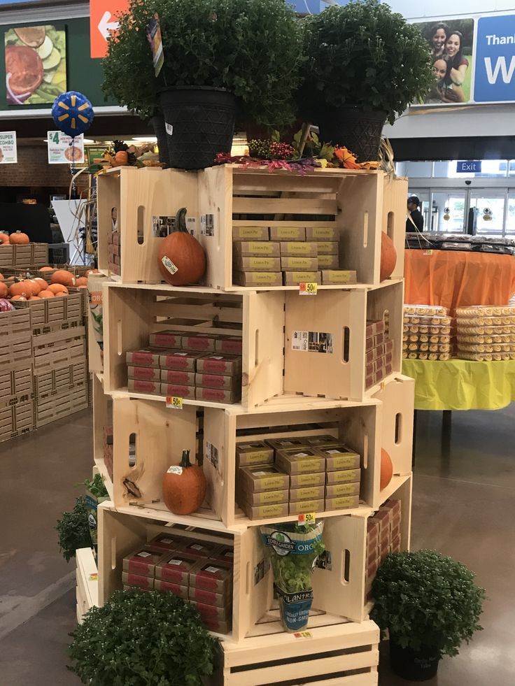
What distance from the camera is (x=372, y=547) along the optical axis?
2.84m

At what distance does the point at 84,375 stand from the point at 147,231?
14.4 feet

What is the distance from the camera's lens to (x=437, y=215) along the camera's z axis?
33.6 feet

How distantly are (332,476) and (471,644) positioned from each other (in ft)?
3.70

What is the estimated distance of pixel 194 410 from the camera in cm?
274

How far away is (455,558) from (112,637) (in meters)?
2.16

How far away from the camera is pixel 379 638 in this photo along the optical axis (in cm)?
268

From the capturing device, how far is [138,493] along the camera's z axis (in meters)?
2.69

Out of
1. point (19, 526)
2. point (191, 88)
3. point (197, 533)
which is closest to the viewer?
point (191, 88)

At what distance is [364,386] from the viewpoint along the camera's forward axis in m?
2.61

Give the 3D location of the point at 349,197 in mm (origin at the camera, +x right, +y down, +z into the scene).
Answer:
(347, -548, 2689)

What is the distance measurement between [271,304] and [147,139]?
773 cm

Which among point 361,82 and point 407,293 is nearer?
point 361,82

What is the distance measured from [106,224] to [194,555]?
1.44 meters

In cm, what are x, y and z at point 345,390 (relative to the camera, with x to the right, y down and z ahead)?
(32, 18, 264)

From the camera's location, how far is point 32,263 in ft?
26.8

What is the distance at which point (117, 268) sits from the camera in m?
2.79

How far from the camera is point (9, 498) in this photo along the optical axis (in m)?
4.57

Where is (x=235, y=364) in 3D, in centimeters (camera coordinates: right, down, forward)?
(-8, 8, 255)

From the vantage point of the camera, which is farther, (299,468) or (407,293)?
(407,293)

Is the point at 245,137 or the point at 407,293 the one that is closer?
the point at 245,137

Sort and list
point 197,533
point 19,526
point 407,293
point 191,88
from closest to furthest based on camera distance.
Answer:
1. point 191,88
2. point 197,533
3. point 19,526
4. point 407,293

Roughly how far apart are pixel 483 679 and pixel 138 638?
1.42m
